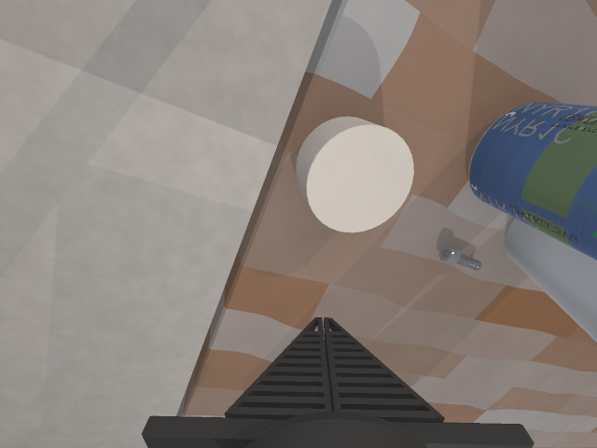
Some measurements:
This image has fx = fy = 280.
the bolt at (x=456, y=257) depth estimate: 20cm
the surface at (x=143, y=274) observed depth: 88cm
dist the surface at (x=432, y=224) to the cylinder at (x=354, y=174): 10cm
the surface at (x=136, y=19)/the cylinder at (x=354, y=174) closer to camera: The cylinder at (x=354, y=174)
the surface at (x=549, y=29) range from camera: 15cm
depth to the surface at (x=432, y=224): 20cm
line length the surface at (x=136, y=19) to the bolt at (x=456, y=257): 76cm
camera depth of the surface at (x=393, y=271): 21cm
